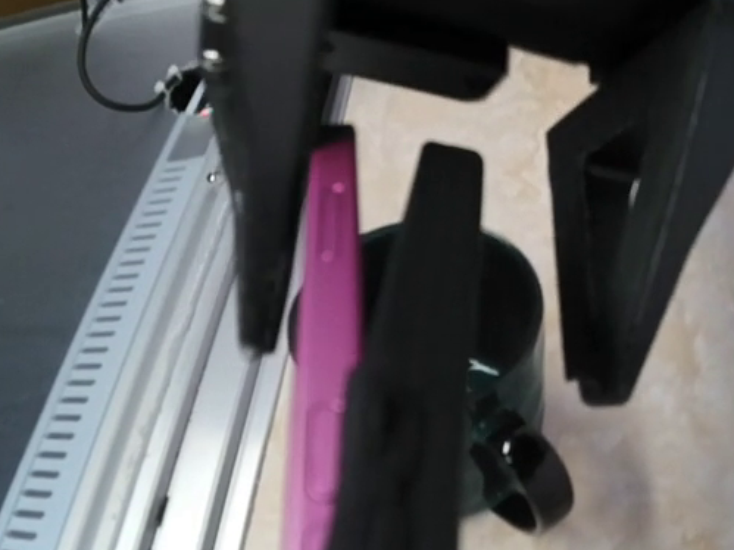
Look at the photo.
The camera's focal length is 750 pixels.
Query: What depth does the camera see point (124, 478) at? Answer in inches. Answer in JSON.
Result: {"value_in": 13.0}
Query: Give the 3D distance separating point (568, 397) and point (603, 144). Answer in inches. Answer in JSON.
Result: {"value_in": 6.9}
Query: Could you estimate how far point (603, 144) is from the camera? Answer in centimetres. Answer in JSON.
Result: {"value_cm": 16.2}
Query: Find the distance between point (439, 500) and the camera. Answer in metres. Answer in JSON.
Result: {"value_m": 0.060}
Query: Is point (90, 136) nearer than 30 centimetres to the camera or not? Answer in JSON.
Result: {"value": false}
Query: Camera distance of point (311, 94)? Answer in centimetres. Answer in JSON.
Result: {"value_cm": 11.5}
